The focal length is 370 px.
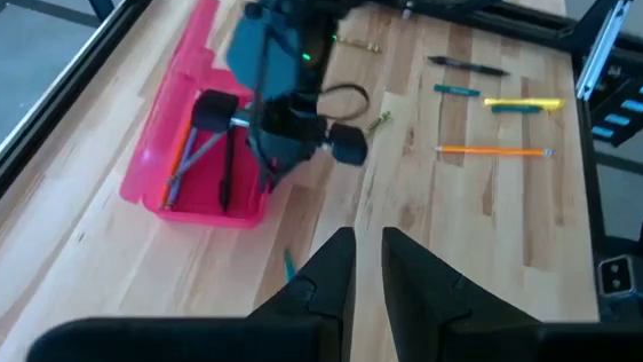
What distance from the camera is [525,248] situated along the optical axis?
18.37 inches

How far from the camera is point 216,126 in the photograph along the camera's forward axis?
0.379 meters

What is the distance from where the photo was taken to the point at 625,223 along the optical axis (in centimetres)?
150.3

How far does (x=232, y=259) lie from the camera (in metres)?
0.433

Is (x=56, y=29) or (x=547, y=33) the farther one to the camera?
(x=56, y=29)

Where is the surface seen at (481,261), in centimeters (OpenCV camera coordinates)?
(20.0, 10.1, 45.4)

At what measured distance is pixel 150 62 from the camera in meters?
0.563

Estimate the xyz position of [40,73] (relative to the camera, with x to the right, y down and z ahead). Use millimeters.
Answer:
(-1168, -446, 1588)

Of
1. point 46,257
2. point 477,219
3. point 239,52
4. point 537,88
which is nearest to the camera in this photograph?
point 239,52

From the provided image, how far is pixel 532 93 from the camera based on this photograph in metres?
0.599

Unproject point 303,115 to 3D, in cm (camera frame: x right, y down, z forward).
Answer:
(-1.6, -6.1, 34.5)

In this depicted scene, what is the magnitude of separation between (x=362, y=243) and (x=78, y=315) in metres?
0.315

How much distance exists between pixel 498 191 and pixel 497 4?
0.387m

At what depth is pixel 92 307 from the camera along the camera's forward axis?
0.398m

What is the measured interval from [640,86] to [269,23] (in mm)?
742

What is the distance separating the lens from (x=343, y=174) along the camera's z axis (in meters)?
0.498

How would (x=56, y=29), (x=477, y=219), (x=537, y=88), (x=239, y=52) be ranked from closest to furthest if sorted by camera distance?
(x=239, y=52), (x=477, y=219), (x=537, y=88), (x=56, y=29)

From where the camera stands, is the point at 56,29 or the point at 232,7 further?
the point at 56,29

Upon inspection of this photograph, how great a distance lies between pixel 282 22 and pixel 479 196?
359 mm

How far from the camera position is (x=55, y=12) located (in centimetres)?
176.3

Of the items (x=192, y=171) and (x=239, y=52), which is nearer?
(x=239, y=52)

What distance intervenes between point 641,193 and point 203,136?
6.356 ft

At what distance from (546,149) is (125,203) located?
0.589 metres
